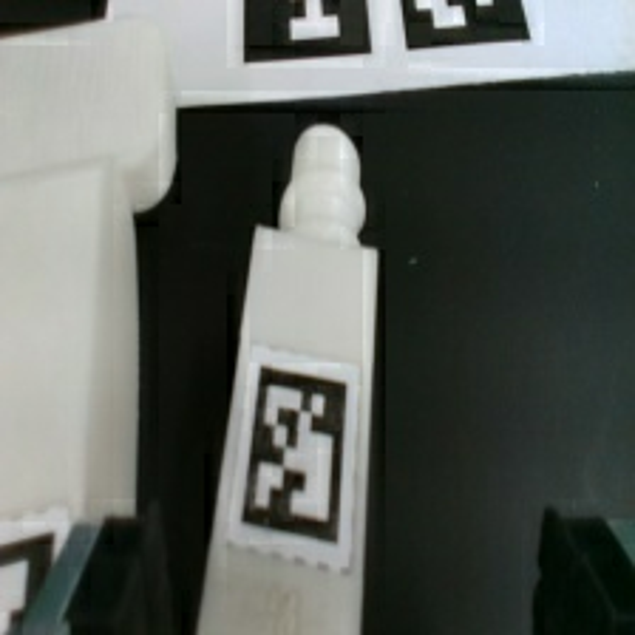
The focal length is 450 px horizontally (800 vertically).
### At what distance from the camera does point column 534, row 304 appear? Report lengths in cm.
~14.0 centimeters.

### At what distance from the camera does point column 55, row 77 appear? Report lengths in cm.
~13.4 centimeters.

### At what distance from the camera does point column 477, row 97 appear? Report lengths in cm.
~16.4 centimeters.

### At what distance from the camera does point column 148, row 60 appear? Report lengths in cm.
~13.8 centimeters.

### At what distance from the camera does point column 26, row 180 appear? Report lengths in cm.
~11.7 centimeters.

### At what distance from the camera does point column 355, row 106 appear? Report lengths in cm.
~16.2 centimeters.

